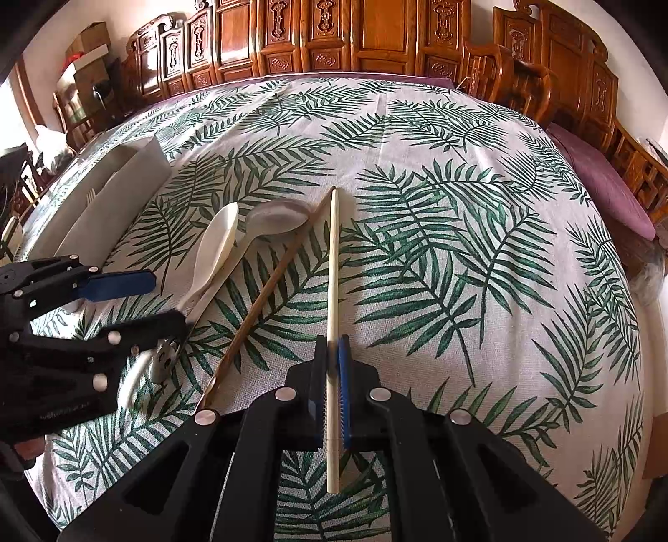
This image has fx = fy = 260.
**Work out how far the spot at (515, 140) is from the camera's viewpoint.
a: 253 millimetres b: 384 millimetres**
a

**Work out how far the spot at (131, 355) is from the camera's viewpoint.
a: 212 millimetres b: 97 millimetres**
b

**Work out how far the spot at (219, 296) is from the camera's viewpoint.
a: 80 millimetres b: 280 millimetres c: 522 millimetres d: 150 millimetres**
d

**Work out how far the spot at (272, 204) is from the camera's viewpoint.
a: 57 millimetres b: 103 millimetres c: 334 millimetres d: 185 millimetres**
d

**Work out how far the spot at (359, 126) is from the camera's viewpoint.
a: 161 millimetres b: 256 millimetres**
b

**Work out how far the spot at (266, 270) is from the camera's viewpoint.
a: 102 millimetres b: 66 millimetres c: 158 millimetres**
c

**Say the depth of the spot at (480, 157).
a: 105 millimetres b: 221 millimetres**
b

